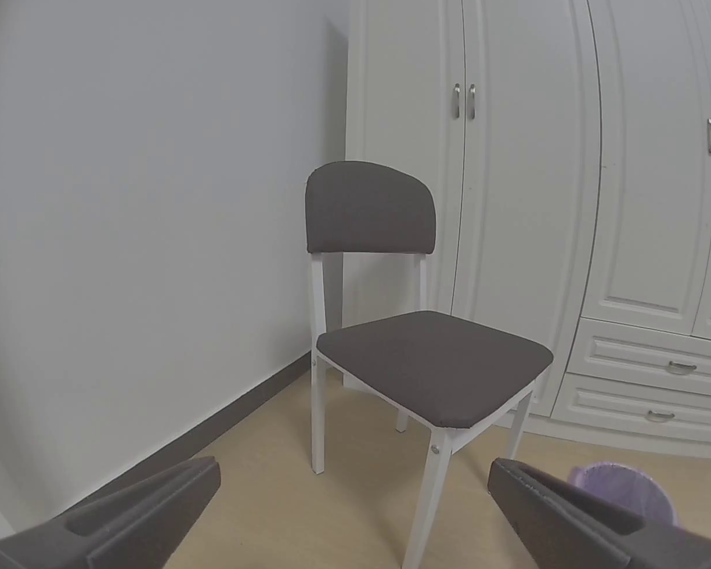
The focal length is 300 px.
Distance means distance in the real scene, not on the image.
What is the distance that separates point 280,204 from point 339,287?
494 mm

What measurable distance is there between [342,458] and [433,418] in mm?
571

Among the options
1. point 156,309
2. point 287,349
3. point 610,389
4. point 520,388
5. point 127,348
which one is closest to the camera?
point 520,388

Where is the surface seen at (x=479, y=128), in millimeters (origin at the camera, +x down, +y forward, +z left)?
(-467, 812, -364)

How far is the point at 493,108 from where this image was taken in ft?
2.57

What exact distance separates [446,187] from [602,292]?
1.856 ft

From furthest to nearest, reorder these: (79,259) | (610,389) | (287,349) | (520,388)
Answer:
(287,349) > (610,389) > (79,259) > (520,388)

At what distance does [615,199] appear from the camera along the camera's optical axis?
68.0cm

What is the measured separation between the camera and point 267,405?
3.444 feet

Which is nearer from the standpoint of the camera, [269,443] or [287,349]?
[269,443]

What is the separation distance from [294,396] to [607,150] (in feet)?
4.41

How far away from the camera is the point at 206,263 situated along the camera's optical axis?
2.623 ft

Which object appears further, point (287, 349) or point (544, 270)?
point (287, 349)

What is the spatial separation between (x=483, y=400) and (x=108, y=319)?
0.75m

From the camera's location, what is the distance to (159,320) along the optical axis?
0.67 metres

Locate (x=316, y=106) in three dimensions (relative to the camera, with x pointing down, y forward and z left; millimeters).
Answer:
(-754, 1180, 160)

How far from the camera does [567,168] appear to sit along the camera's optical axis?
72.6cm

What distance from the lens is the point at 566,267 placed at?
2.545ft

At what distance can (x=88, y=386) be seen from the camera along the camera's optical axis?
19.57 inches

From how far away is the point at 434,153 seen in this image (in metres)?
0.88

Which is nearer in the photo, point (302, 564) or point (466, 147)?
point (302, 564)

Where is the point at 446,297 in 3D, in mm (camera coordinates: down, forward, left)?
(39, 950, -291)

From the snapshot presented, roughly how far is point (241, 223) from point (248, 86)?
44.5 cm
